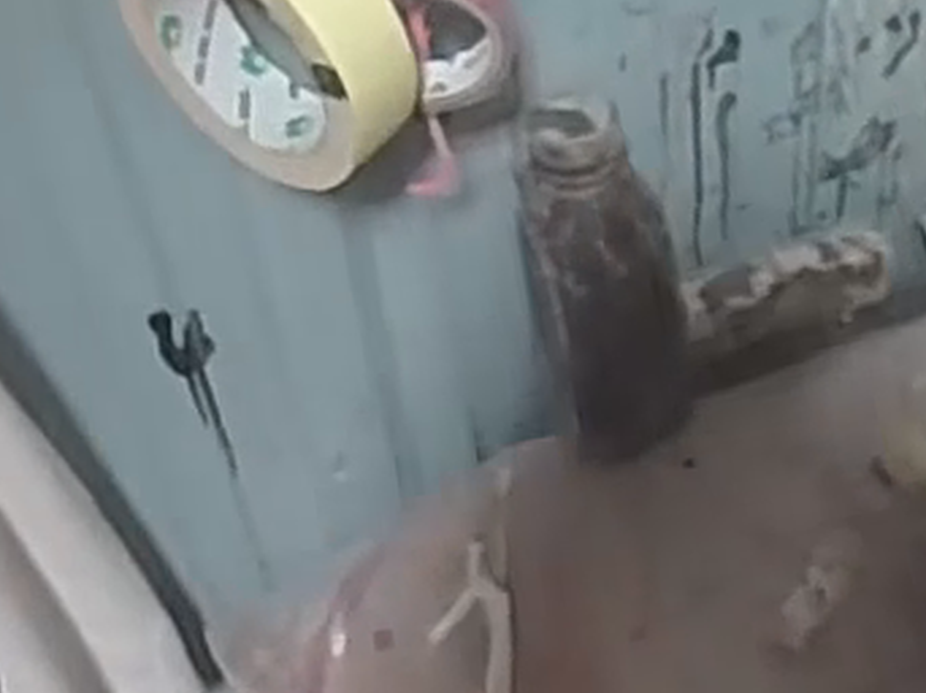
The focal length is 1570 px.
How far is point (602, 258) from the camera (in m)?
0.66
